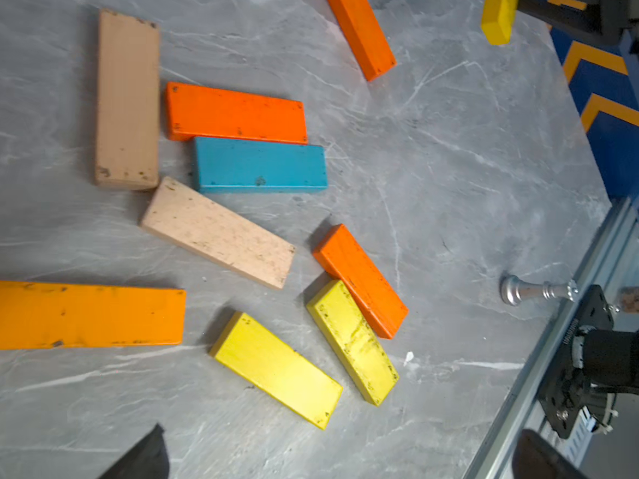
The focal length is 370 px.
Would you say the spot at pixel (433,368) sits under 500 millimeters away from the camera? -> yes
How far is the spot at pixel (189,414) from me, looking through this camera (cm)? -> approx. 21.4 centimeters
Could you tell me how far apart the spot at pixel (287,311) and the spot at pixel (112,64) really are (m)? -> approx. 0.166 meters
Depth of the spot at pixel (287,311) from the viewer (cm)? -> approx. 25.1 centimeters
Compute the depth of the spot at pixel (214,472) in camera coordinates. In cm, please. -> approx. 21.8 centimeters
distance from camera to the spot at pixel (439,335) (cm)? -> approx. 32.0 centimeters
